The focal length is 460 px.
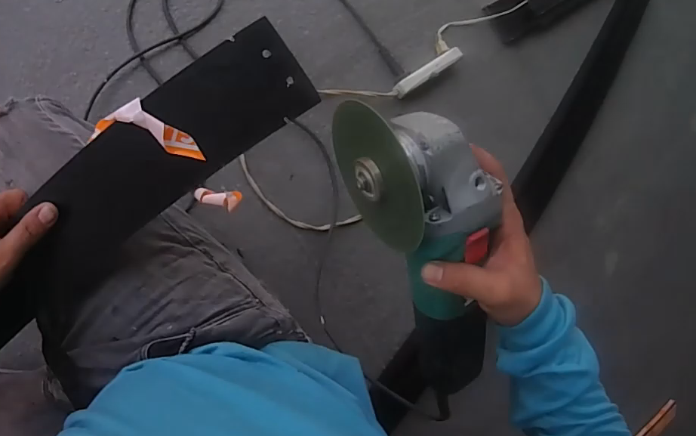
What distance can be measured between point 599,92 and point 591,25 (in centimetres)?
16.9

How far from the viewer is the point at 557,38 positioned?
2.968ft

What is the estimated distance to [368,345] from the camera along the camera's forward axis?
2.657ft

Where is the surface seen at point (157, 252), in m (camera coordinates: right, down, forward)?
(-0.168, 0.028, 0.385)

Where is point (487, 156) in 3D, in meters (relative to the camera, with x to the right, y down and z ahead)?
(0.102, -0.047, 0.327)

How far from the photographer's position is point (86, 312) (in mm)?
353

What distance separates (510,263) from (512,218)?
3.5 centimetres

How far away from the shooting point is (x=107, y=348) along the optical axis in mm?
362

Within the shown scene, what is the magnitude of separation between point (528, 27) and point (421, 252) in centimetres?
78.2

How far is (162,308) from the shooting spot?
368mm

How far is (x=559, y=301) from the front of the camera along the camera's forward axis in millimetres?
340

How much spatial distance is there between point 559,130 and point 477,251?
0.764m

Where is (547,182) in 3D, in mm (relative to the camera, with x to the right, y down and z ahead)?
(431, -87, 938)

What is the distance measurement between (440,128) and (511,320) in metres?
0.146

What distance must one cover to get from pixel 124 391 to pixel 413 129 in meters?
0.274

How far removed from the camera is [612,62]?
97.0 centimetres

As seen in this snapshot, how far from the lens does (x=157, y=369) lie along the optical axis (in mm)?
318

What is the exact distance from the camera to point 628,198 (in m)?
1.001
